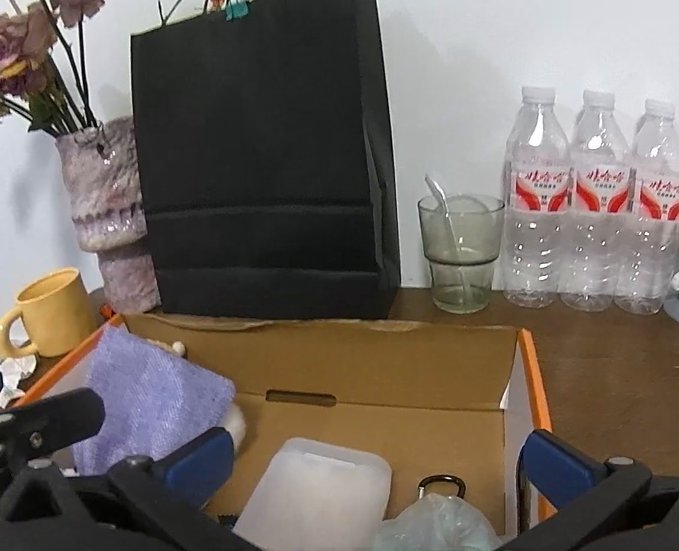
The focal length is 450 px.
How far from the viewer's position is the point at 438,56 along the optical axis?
0.41 m

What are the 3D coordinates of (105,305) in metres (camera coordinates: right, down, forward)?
(-0.316, 0.032, 0.543)

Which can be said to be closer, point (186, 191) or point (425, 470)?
point (425, 470)

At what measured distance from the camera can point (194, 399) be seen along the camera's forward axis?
10.10 inches

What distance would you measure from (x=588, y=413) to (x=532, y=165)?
0.23 meters

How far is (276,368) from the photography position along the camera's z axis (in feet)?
1.10

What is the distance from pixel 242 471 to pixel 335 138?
0.27 m

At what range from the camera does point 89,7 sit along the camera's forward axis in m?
0.33

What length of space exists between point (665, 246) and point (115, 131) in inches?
23.65

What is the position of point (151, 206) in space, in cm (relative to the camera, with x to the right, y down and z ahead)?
(-20.2, -7.7, 44.8)

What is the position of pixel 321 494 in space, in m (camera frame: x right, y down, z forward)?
(-0.010, 0.104, 0.196)

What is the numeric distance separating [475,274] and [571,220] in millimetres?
111

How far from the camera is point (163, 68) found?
1.284 ft

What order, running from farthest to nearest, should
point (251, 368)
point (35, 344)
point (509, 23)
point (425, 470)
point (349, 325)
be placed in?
point (35, 344), point (509, 23), point (251, 368), point (349, 325), point (425, 470)

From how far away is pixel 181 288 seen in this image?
18.65 inches

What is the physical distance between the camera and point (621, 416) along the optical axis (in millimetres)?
273

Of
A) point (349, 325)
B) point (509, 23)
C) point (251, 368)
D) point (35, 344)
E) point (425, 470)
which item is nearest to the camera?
point (425, 470)

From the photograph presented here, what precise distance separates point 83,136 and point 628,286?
0.62 metres

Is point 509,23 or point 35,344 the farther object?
point 35,344

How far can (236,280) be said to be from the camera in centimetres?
45.1

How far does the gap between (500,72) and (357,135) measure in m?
0.18

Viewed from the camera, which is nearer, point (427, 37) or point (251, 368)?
point (251, 368)

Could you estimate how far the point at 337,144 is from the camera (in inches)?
14.32
